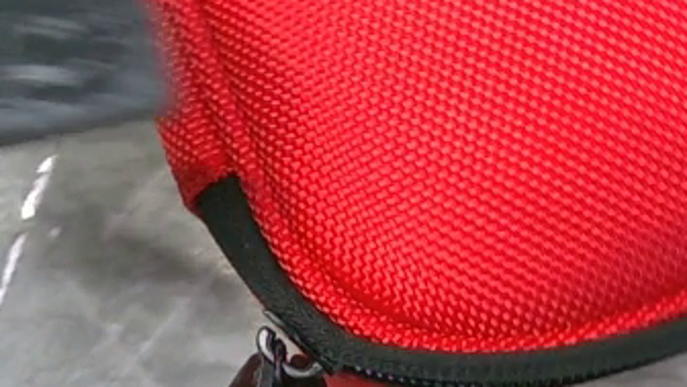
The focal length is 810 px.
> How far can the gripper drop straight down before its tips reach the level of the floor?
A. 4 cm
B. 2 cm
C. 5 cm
C.
